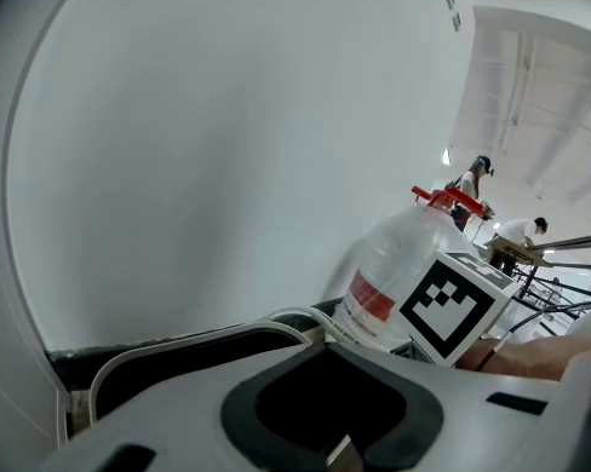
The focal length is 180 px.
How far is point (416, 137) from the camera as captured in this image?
499mm

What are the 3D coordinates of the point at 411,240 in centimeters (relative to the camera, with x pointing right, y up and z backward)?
(23.3, -0.5, -32.6)

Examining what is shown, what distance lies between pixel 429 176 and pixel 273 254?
2.744ft

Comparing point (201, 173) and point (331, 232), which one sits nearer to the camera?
point (201, 173)

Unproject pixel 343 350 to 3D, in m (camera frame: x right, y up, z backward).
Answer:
(0.024, -0.061, -0.084)

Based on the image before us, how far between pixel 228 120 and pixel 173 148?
0.235 ft

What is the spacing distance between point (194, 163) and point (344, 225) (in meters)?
0.346

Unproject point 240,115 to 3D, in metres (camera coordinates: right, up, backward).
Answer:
(-0.072, 0.152, -0.211)

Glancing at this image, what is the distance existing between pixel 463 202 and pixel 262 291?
1.463 ft

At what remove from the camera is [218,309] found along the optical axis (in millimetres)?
304

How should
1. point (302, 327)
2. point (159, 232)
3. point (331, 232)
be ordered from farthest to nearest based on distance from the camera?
1. point (302, 327)
2. point (331, 232)
3. point (159, 232)

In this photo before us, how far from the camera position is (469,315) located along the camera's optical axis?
0.229 feet

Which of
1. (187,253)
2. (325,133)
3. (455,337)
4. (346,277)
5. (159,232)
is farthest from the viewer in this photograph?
(346,277)

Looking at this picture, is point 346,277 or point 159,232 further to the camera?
point 346,277

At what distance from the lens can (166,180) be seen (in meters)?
0.191

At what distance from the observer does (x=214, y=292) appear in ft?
0.945

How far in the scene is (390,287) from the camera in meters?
0.337

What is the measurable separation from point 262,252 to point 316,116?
0.246 m

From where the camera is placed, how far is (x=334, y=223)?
1.363ft

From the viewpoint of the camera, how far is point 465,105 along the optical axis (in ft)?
7.824

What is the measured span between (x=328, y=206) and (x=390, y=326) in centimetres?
29.3

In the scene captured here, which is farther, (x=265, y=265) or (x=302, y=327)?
(x=302, y=327)

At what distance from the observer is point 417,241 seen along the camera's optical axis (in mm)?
316
